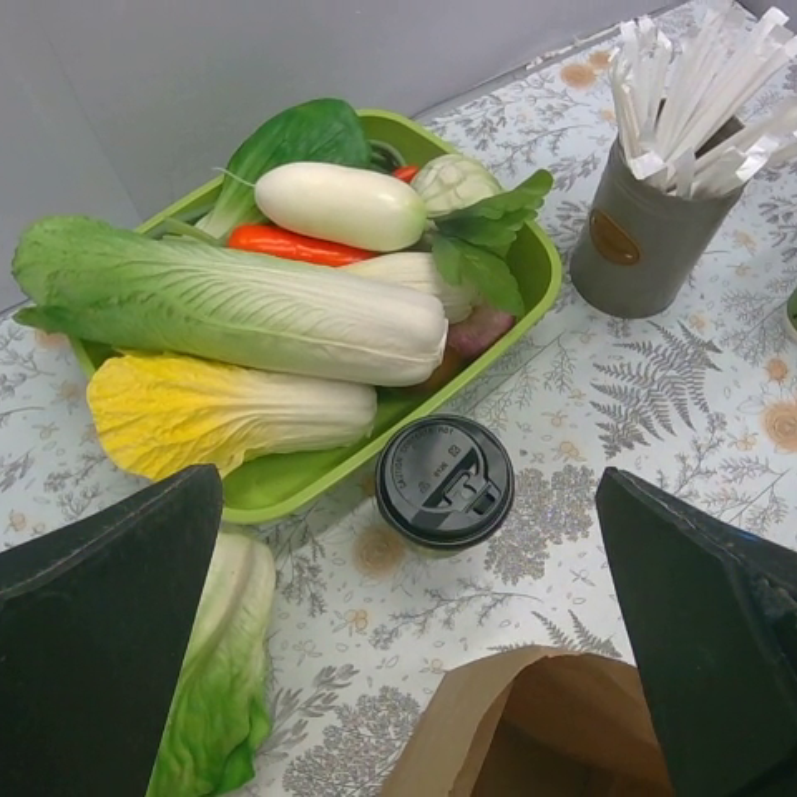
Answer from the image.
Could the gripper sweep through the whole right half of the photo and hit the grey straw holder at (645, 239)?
yes
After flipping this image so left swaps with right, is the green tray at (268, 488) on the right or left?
right
